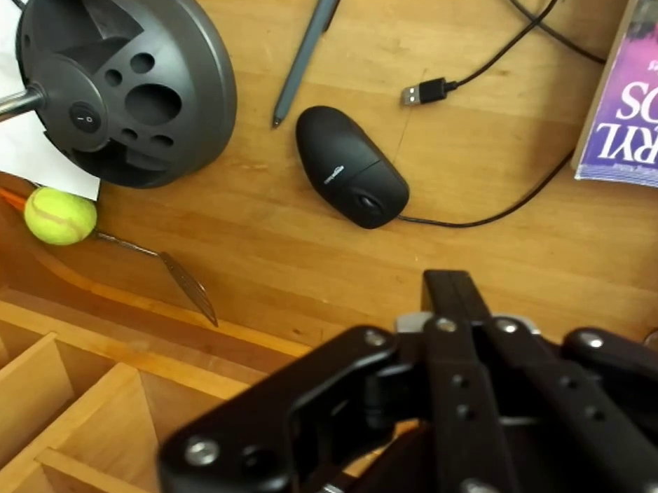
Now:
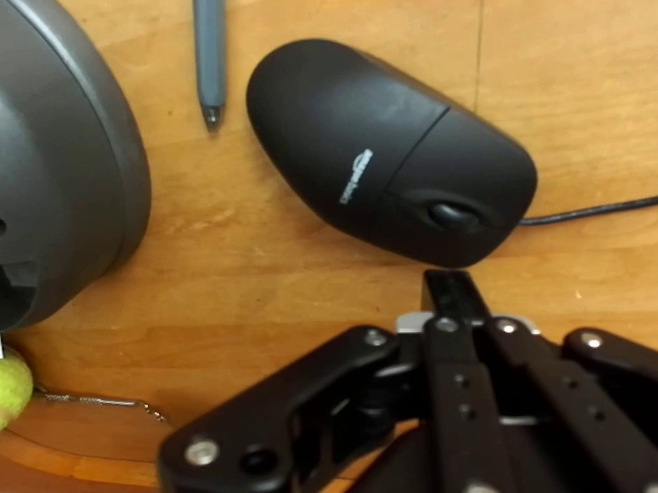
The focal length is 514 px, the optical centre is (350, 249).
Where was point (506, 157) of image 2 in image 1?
[398, 188]
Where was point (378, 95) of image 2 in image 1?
[353, 145]
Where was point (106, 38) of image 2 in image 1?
[238, 67]
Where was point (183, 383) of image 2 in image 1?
[195, 250]
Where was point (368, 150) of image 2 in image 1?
[342, 166]
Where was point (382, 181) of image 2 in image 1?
[344, 180]
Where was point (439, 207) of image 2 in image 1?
[364, 199]
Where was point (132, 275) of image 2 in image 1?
[194, 179]
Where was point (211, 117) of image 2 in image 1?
[276, 122]
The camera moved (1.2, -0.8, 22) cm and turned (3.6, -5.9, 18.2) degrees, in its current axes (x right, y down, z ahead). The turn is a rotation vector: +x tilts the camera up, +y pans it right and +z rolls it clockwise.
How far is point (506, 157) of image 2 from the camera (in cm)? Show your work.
Same point in image 1: (398, 188)
Lens distortion: small
Corrected for the turn = (398, 188) rotated by (-3.6, 5.9, -18.2) degrees = (434, 199)
Shift in x = 434 - 506 = -72 px
Pixels from centre = 434 - 350 = 84 px
Depth = (focal length · move right - pixels from centre · move ahead) / shift = (514 · 1.2 - 84 · 22) / (-72) = (616.8 - 1848) / (-72) = -1231.2 / (-72) = 17.1 cm
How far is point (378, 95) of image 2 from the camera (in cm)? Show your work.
Same point in image 1: (353, 145)
Lens distortion: small
Corrected for the turn = (353, 145) rotated by (-3.6, 5.9, -18.2) degrees = (378, 173)
Shift in y = 173 - 95 = 78 px
Pixels from centre = 173 - 249 = -76 px
Depth = (focal length · move down - pixels from centre · move ahead) / shift = (514 · (-0.8) - (-76) · 22) / 78 = (-411.2 - (-1672)) / 78 = 1260.8 / 78 = 16.2 cm
